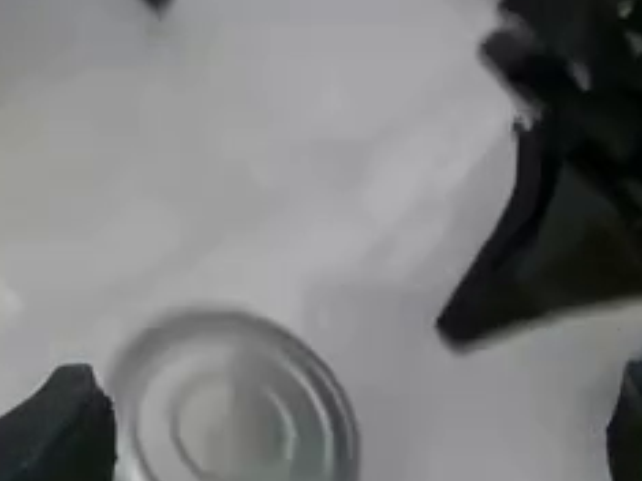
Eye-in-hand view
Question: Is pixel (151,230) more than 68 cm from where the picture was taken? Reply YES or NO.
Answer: NO

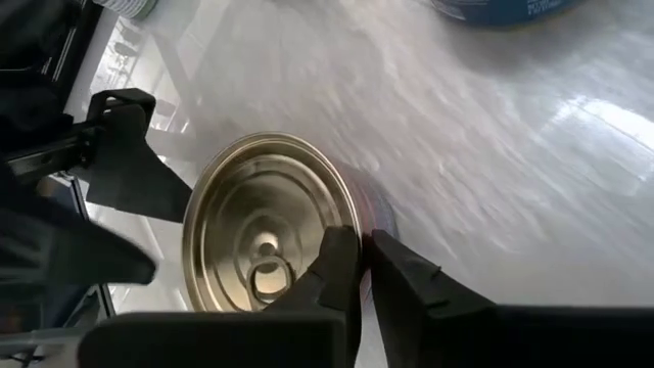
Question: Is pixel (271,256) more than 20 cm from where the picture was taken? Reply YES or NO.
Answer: NO

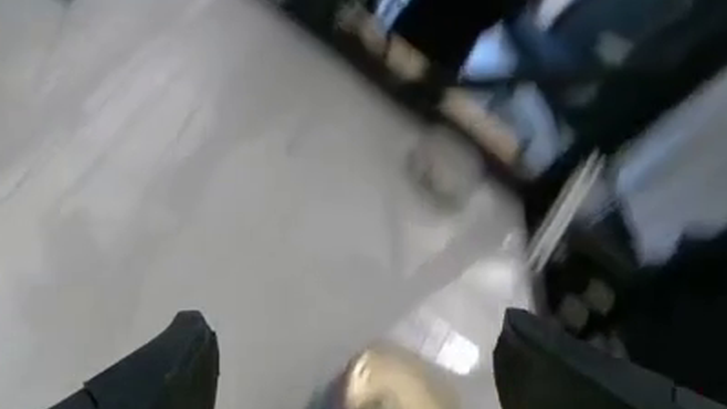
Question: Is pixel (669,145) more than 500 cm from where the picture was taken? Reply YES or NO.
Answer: NO

